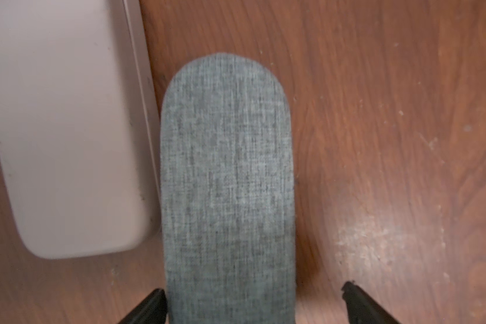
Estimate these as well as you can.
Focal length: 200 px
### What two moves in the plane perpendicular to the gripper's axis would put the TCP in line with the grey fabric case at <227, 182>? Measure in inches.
To line the gripper up with the grey fabric case at <227, 182> in its own frame, it should move 0.5in to the left and 2.0in up.

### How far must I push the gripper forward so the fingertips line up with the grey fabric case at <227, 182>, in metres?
About 0.010m.

